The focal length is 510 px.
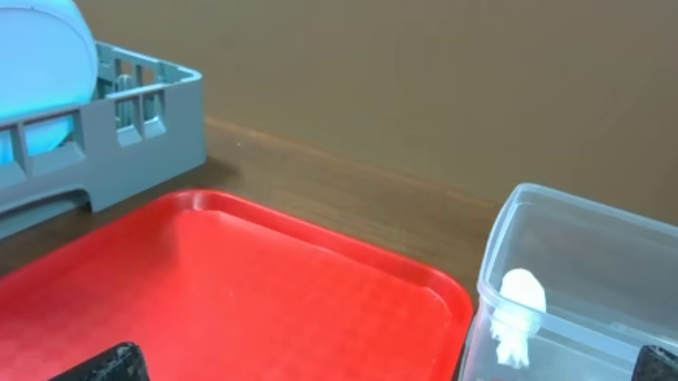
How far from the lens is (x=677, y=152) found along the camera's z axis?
1.659 feet

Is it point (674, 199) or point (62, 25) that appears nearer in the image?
point (62, 25)

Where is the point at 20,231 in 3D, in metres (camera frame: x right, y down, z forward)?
(-0.256, 0.033, 0.434)

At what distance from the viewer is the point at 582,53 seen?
509 mm

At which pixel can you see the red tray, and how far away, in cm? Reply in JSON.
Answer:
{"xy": [208, 312], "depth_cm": 37.4}

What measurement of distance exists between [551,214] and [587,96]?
20.0 cm

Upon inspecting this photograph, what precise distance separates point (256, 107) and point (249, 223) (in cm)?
26.3

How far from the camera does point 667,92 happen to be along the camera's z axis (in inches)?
19.23

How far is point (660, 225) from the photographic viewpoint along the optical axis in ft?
1.200

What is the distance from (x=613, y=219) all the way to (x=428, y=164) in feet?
0.919

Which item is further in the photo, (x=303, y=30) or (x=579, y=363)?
(x=303, y=30)

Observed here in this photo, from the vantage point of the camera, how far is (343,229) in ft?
1.642

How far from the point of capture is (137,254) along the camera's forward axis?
423 mm

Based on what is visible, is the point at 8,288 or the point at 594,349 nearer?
the point at 594,349

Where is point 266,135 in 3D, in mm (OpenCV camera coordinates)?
(-97, -75, 699)

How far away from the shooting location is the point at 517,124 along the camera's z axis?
0.565 metres

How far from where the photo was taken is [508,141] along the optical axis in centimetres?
57.8

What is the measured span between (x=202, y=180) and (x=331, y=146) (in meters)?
0.187
